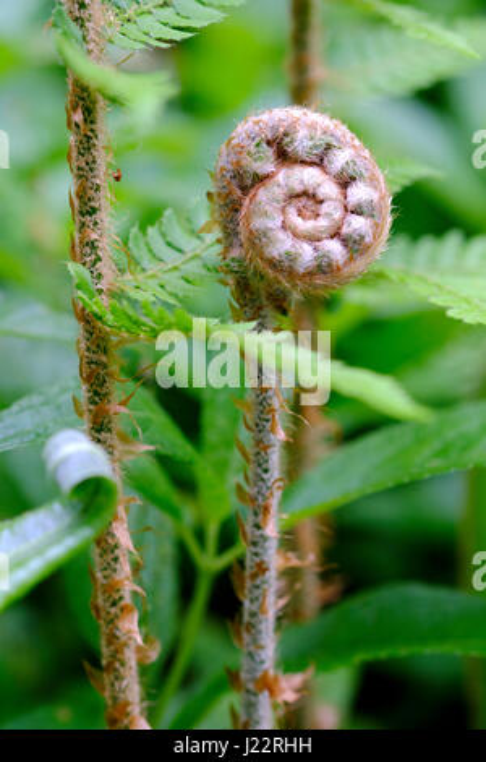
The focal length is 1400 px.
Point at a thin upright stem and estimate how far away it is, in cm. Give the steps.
Pixel: (261, 561)
Opposite edges: (255, 727), (268, 321)
Span in the image = √((268 − 255)² + (727 − 321)²) = 406 px
Actual span ≈ 8.1 cm
Distance = focal length × actual span ÷ span in the image = 1400 × 8.1 ÷ 406 = 27.9 cm
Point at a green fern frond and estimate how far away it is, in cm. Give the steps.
Pixel: (153, 278)
Opposite edges: (99, 320), (211, 232)
Span in the image = √((211 − 99)² + (320 − 232)²) = 142 px
Actual span ≈ 2.8 cm
Distance = focal length × actual span ÷ span in the image = 1400 × 2.8 ÷ 142 = 27.6 cm
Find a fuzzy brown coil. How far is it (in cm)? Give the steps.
Pixel: (300, 200)
Opposite edges: (242, 122), (355, 276)
Span in the image = √((355 − 242)² + (276 − 122)²) = 191 px
Actual span ≈ 3.6 cm
Distance = focal length × actual span ÷ span in the image = 1400 × 3.6 ÷ 191 = 26.4 cm
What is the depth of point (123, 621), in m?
0.270
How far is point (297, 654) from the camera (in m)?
0.344
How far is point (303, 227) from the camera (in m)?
0.257
